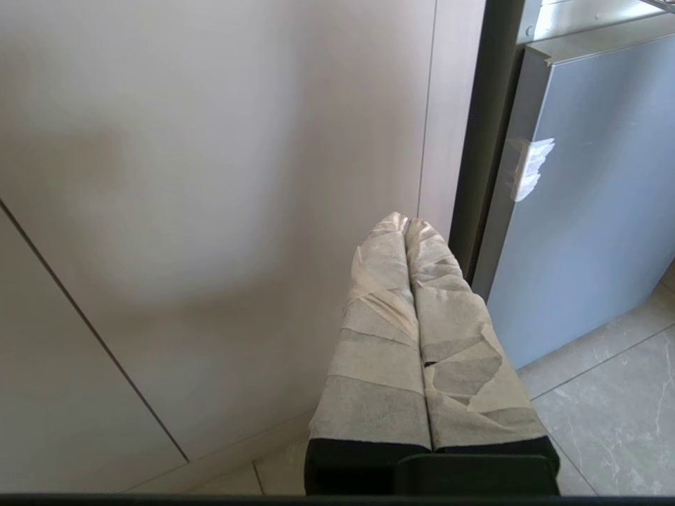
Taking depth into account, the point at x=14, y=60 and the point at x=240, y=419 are 66.4 cm apart.
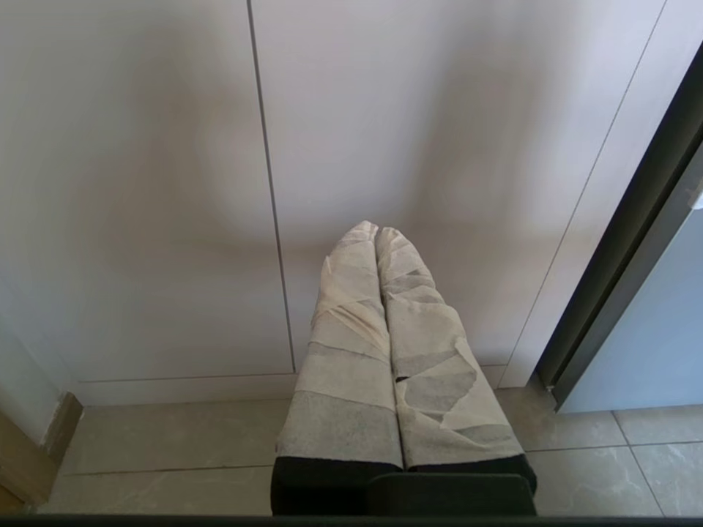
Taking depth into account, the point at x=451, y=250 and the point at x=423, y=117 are 24.8 cm apart.
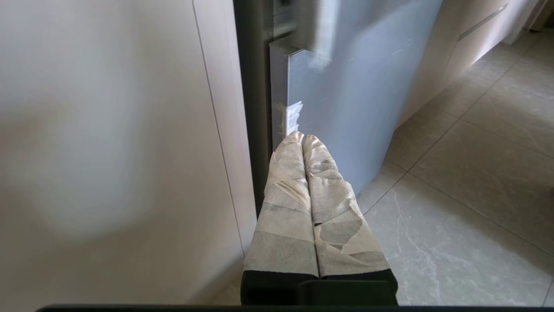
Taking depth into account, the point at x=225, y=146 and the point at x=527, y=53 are 272.9 cm apart.
